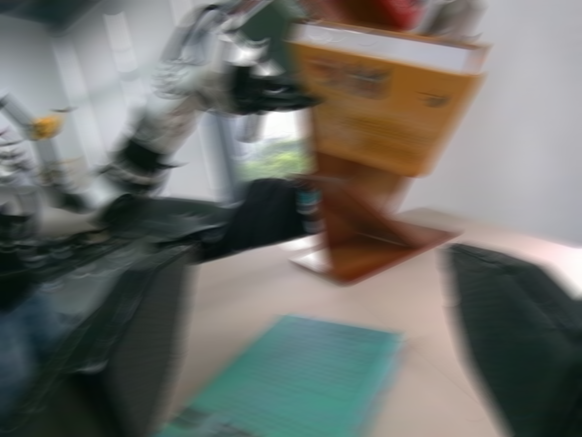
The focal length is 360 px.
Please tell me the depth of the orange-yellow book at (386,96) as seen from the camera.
39.0 centimeters
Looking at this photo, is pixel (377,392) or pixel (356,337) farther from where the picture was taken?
Pixel (356,337)
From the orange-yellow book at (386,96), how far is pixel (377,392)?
30.7 centimeters
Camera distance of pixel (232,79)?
43.8 centimeters
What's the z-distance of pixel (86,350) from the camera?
5.9 centimeters
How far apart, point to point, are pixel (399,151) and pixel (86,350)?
47.0 centimeters
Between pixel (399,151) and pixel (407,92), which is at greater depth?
Pixel (399,151)
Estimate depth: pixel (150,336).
7.2 centimeters
